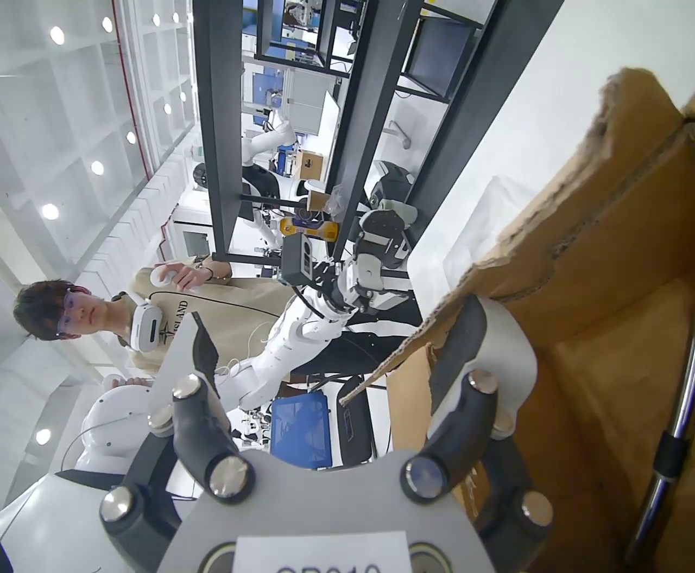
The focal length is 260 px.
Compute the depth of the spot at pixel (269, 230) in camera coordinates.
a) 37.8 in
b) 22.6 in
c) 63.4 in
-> c)
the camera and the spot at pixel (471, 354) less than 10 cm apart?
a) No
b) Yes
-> b)
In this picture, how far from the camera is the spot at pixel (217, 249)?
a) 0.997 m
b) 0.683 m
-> b)
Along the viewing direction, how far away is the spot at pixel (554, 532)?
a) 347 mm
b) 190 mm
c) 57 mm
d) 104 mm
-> b)
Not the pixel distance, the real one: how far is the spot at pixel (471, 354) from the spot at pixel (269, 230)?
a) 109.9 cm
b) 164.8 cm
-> b)
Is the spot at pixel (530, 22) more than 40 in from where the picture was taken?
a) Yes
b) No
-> b)
